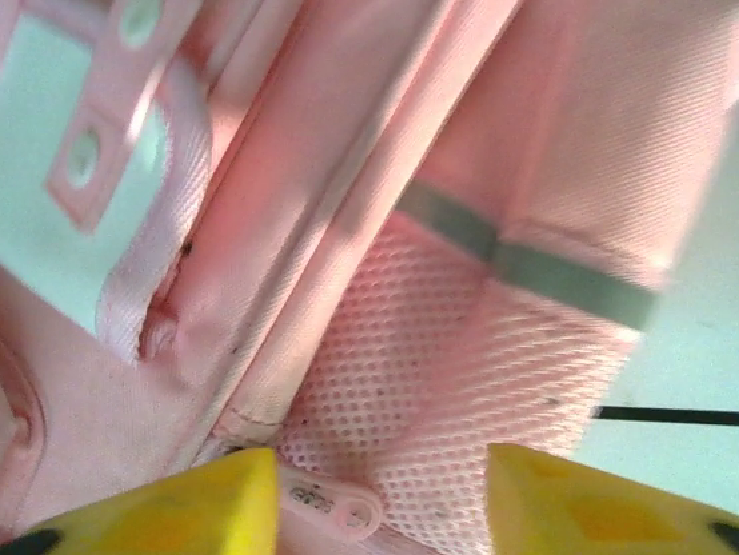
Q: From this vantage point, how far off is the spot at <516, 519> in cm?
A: 7.2 cm
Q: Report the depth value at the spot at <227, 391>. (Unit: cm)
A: 11.5 cm
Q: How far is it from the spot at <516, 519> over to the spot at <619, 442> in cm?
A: 10.0 cm
